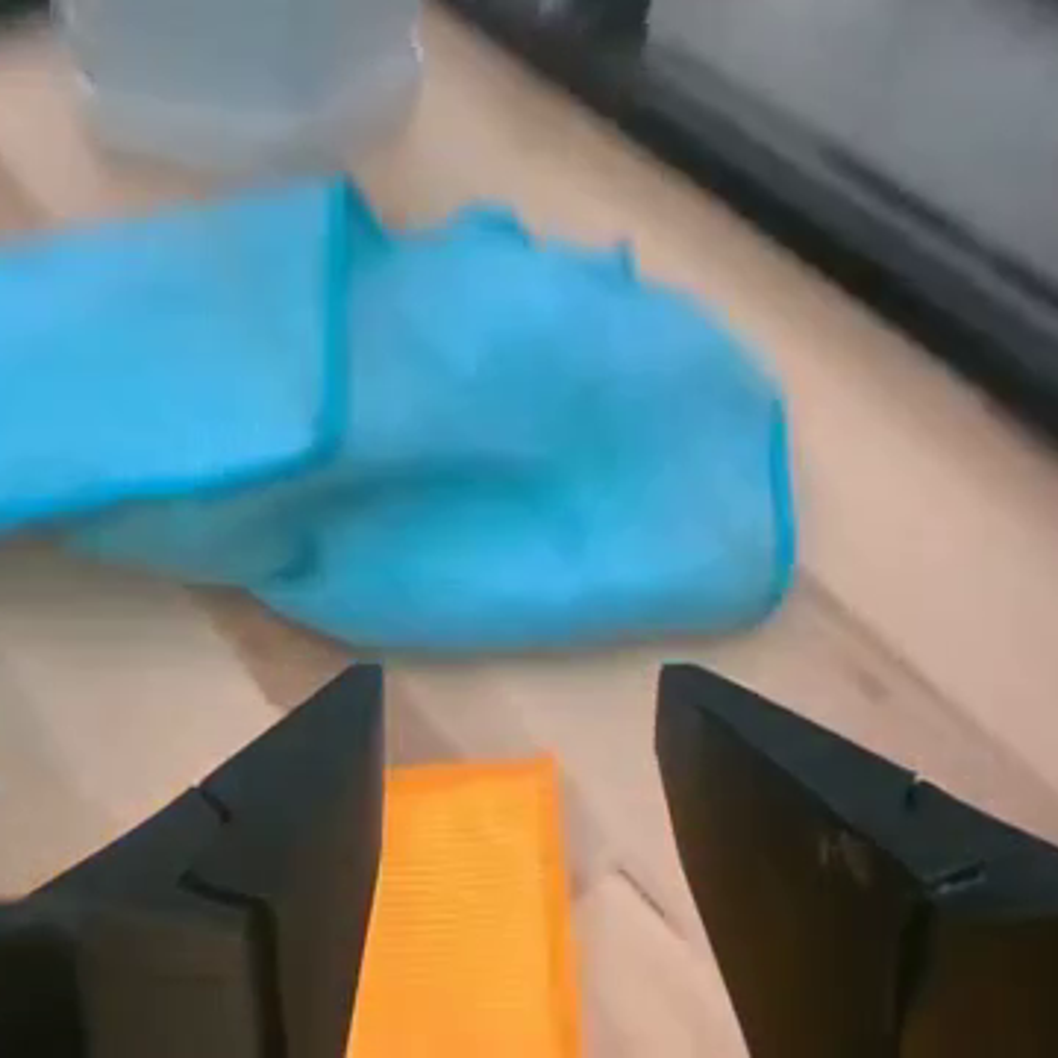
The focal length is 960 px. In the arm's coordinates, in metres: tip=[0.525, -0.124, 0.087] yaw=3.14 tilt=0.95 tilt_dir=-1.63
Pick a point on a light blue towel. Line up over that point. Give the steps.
Light blue towel: at (368, 442)
Spot straight below the gripper: (445, 905)
Offset right in the picture ≈ -0.020 m
Offset up in the picture ≈ 0.092 m
Picture right, in the arm's axes = (cos(yaw), sin(yaw)) = (cos(3.14), sin(3.14)) = (-1.000, 0.002)
Picture up, in the arm's axes = (-sin(yaw), cos(yaw)) = (-0.002, -1.000)
Move = offset right * picture right + offset up * picture up = -0.020 * (-1.000, 0.002) + 0.092 * (-0.002, -1.000) = (0.020, -0.092) m
New position = tip + move = (0.525, -0.124) + (0.020, -0.092) = (0.545, -0.216) m
Length of the move = sqrt(0.020^2 + (-0.092)^2) = 0.094 m
Lined up before moving (within 0.02 m)? 0.094 >= 0.02, so no
